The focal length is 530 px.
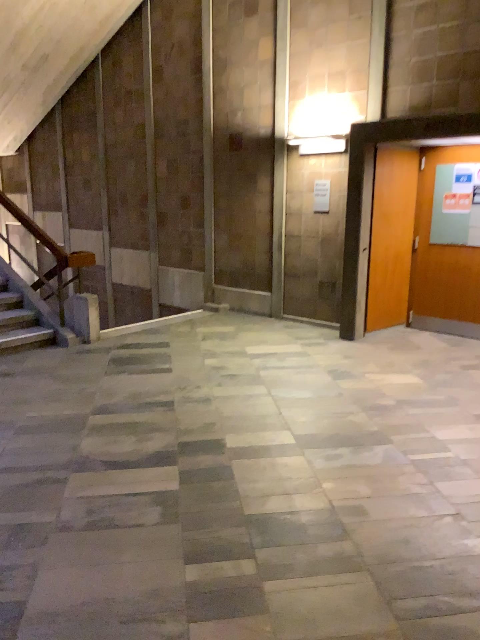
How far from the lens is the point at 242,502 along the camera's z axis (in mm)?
2695

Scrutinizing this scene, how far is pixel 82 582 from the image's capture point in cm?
213

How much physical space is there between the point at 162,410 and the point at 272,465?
112 cm

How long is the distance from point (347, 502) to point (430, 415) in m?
1.39

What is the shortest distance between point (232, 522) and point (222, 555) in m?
0.24

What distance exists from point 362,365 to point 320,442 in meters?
1.65

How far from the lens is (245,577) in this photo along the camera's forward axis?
2156 mm

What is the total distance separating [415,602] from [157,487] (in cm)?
138

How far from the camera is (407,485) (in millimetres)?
2854

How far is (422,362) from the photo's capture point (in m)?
4.95

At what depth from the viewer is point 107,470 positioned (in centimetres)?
302

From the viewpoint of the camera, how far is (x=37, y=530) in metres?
2.46

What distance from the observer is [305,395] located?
416 cm

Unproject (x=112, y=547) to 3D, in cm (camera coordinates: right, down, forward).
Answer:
(-56, 103, 234)

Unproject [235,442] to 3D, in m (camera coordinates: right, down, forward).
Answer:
(-0.03, 0.82, 3.38)

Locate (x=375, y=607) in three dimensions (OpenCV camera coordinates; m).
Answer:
(0.51, 1.11, 2.00)

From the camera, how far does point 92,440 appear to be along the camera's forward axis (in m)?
3.39
